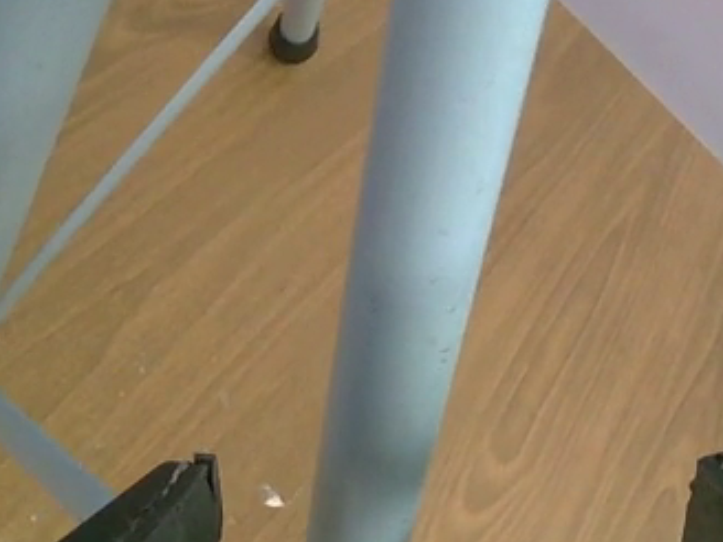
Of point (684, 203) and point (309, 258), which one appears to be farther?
point (684, 203)

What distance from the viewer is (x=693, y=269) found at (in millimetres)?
429

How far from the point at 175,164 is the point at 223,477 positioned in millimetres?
110

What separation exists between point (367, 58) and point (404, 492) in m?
0.298

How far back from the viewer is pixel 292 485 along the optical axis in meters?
0.280

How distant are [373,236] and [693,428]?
1.075 feet

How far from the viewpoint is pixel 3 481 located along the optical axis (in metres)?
0.243

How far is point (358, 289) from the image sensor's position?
0.097m

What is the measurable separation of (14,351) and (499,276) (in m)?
0.188

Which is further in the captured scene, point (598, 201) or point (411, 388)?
point (598, 201)

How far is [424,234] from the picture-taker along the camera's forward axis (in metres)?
0.090

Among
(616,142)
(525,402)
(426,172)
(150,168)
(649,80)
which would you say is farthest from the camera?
(649,80)

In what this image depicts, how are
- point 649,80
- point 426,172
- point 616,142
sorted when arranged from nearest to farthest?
1. point 426,172
2. point 616,142
3. point 649,80

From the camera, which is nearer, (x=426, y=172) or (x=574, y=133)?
(x=426, y=172)

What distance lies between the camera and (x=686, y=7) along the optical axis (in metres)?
0.499

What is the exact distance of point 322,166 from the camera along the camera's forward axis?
1.121 ft

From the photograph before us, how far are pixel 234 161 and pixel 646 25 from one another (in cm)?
32.0

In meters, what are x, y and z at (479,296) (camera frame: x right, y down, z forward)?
(0.048, 0.010, 0.351)

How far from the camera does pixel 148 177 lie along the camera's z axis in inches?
11.93

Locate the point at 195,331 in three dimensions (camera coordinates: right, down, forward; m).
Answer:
(-0.053, 0.019, 0.286)

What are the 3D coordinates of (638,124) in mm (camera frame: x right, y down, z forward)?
(153, -81, 462)

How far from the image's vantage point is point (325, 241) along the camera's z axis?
0.327 metres

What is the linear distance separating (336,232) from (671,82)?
0.312 meters
